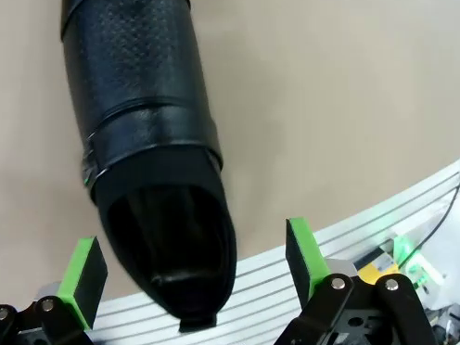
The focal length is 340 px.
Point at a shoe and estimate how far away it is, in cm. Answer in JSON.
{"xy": [139, 116], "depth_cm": 16.0}
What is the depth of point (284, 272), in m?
0.472
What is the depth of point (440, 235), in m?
0.454
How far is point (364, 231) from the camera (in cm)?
47.2
